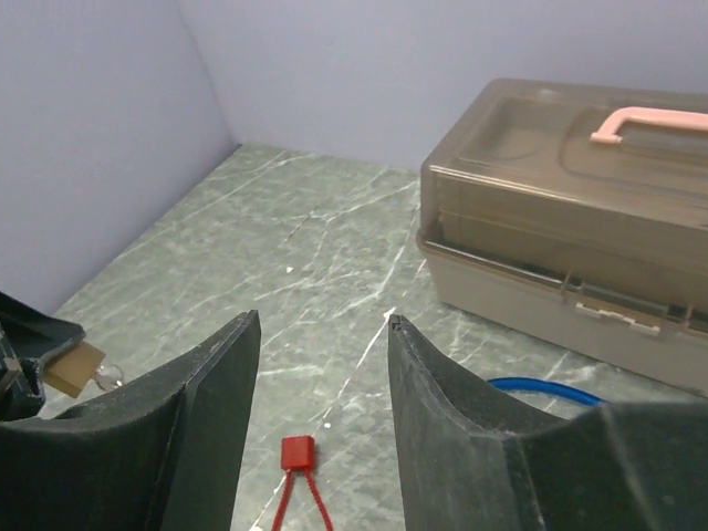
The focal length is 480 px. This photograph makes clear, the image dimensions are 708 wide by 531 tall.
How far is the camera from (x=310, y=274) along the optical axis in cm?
69.8

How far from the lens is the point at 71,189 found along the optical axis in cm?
76.3

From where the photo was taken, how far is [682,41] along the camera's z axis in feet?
1.646

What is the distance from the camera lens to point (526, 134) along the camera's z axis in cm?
47.4

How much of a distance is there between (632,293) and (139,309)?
644mm

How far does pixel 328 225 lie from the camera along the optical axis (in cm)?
76.9

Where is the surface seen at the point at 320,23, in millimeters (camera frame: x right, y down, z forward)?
(-52, -366, 720)

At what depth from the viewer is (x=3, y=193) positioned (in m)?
0.680

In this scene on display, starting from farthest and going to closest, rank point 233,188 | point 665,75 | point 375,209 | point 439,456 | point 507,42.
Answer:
point 233,188
point 375,209
point 507,42
point 665,75
point 439,456

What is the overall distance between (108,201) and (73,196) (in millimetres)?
63

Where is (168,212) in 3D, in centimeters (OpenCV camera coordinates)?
(-34.8, -9.9, 88.8)

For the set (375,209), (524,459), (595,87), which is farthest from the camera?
(375,209)

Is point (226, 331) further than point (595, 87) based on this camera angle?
No

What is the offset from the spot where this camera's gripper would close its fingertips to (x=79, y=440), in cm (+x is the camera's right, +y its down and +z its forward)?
(-1.7, -0.1, -10.3)

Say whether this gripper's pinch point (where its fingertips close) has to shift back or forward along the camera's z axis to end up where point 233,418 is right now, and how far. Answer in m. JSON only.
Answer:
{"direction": "back", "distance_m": 0.037}

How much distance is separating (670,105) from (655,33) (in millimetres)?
111

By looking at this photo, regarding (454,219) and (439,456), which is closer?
(439,456)

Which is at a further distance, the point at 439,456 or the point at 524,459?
the point at 439,456

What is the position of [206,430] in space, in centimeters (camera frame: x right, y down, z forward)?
(-2.8, 3.1, 9.0)

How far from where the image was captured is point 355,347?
59.4cm

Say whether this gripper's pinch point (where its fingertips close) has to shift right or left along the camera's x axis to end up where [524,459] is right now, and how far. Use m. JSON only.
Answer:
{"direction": "right", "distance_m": 0.026}

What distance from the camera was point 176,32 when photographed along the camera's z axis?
2.792 ft

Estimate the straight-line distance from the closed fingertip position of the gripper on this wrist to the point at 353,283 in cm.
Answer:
52.1

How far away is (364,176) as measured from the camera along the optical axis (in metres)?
0.840

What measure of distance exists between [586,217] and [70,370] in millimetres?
415

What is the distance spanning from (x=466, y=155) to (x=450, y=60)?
24.6cm

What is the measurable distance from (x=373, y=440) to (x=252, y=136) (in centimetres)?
70.6
